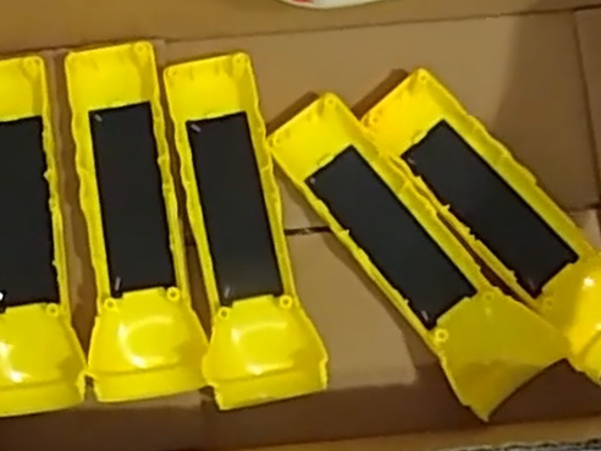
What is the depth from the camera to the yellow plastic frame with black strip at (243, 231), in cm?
41.1
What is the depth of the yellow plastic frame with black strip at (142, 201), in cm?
40.3
